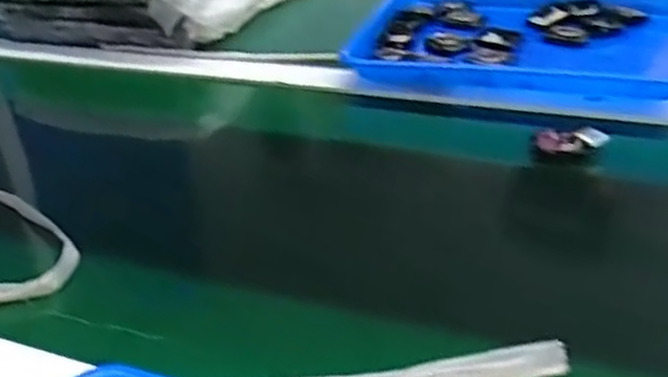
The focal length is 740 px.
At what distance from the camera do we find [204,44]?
0.856 m

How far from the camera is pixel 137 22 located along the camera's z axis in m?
0.841

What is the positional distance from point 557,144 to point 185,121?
1.462 ft

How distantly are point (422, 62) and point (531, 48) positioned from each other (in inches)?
4.18

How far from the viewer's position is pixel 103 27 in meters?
0.857

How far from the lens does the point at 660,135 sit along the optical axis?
681mm

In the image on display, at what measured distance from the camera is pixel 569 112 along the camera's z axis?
0.698 m

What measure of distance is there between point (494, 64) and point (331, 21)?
0.334 m

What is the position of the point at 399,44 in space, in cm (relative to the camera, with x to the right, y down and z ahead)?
(6.7, -14.7, 76.5)

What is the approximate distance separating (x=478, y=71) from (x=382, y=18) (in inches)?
5.55

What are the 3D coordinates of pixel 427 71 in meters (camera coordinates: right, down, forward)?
(0.092, -0.115, 0.739)

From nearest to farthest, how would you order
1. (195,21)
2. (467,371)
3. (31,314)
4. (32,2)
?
(467,371), (31,314), (195,21), (32,2)

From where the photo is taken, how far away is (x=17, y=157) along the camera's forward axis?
975 millimetres

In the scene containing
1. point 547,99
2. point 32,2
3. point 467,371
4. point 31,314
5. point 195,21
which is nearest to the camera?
point 467,371

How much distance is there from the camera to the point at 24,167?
98.2 centimetres

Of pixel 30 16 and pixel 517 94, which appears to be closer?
pixel 517 94

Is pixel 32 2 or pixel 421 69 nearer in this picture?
pixel 421 69

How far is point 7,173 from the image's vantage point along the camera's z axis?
3.150 ft

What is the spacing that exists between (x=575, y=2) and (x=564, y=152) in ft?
0.846

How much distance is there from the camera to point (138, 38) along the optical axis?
0.865 m

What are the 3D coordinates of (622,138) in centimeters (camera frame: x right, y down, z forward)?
(26.0, -4.5, 69.1)

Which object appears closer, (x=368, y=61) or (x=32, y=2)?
(x=368, y=61)

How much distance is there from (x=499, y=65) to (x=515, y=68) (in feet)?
0.051
